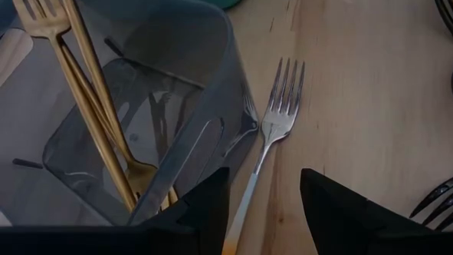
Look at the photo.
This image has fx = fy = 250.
Question: A cursor meant for the silver fork seen at 283,106 was placed on the gold fork seen at 47,25 by mistake. Which direction, as seen in this photo, corrects it: left or right?
Answer: Right.

Question: If your gaze crosses the photo side to side and lands on the silver fork seen at 283,106 later than the gold fork seen at 47,25, which edge is it heading toward, left or right?
Answer: Right.

Question: Counting pixel rows from the top of the image, which of the silver fork seen at 283,106 or the gold fork seen at 47,25 has the lower row index?
Answer: The gold fork.

